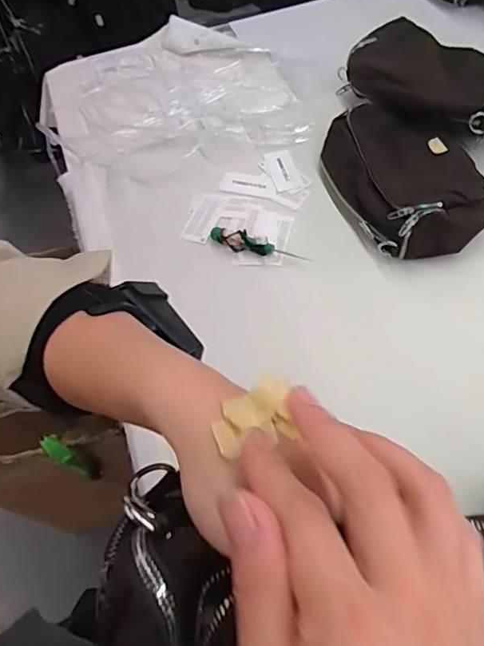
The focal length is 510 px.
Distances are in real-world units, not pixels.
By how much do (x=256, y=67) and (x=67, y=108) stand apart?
342 mm

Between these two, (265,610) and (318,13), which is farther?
(318,13)

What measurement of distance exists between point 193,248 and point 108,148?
0.860 feet

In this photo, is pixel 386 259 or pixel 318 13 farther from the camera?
pixel 318 13

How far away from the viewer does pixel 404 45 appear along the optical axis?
0.73 m

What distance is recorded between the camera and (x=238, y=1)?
208.5 cm

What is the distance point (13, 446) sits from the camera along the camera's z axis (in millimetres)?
893

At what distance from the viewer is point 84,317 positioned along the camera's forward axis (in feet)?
0.93

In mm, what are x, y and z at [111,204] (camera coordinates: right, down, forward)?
(-189, -182, 774)

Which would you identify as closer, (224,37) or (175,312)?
(175,312)

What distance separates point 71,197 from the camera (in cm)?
79.0

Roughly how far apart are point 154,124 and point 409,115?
16.08 inches

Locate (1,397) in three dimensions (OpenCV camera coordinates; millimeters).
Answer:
(-123, 35, 299)

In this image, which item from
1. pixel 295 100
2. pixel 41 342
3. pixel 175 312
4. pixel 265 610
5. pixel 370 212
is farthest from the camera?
pixel 295 100

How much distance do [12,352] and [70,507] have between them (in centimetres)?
86.7

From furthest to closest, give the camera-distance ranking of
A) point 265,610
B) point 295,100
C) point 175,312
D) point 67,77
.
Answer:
1. point 67,77
2. point 295,100
3. point 175,312
4. point 265,610

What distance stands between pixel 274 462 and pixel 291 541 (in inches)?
1.40

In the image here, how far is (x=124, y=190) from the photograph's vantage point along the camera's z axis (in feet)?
2.52

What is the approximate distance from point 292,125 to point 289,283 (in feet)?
0.96

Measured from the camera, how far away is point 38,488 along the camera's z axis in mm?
991

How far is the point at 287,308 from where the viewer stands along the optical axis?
62.6 cm

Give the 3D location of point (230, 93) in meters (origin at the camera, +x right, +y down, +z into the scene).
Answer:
(-0.019, -0.403, 0.849)

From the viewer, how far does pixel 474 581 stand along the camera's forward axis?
0.579 ft
